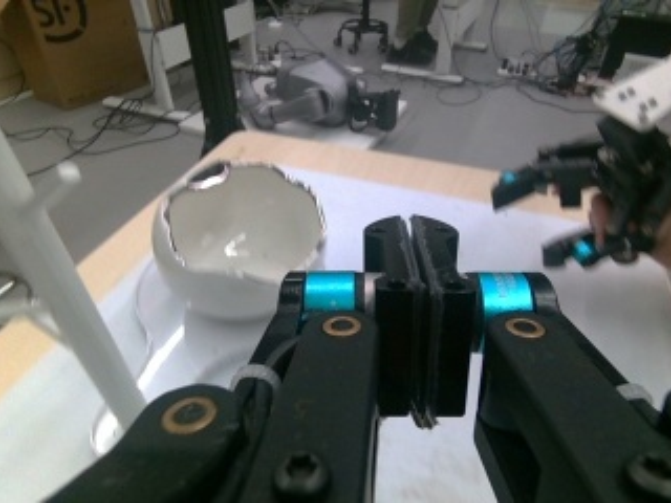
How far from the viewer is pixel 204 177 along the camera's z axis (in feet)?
1.233

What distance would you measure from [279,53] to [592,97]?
1.879m

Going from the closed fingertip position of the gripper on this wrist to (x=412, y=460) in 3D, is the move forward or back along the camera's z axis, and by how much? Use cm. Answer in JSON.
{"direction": "forward", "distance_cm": 19.0}

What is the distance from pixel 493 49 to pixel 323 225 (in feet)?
10.525

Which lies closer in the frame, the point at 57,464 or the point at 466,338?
the point at 466,338

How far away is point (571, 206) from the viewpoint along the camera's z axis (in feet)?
1.203

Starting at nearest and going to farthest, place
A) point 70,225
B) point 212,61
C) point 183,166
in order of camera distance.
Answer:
point 212,61, point 70,225, point 183,166

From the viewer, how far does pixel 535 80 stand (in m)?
2.645

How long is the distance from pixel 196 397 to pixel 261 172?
353 millimetres

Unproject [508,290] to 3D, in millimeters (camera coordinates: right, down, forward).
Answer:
(34, 8, 87)

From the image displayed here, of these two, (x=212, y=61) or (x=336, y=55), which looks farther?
(x=336, y=55)

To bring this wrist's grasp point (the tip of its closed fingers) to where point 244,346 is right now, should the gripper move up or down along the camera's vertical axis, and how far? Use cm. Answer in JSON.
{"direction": "down", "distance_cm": 6.7}

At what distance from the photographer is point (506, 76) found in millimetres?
2747

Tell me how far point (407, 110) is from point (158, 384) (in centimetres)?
223.1

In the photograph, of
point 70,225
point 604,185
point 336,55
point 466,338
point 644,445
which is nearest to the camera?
point 644,445

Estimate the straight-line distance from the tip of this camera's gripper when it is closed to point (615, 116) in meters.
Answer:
0.271

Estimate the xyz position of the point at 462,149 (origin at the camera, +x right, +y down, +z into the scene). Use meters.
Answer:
(0.574, -0.459, 2.017)

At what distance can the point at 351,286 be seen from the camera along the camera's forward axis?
90 millimetres

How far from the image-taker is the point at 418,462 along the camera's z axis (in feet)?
0.990

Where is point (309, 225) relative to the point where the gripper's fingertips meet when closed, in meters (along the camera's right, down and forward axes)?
(-0.039, -0.030, 0.280)

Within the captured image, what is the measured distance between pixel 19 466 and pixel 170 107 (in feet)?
7.172

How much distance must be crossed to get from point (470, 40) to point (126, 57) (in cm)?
221.3

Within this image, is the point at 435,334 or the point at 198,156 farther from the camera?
the point at 198,156

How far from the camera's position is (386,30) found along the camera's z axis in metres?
3.103

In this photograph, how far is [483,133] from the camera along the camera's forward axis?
84.79 inches

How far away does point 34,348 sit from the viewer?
0.392 metres

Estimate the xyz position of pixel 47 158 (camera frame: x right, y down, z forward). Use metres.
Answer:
(-1.185, -0.386, 1.953)
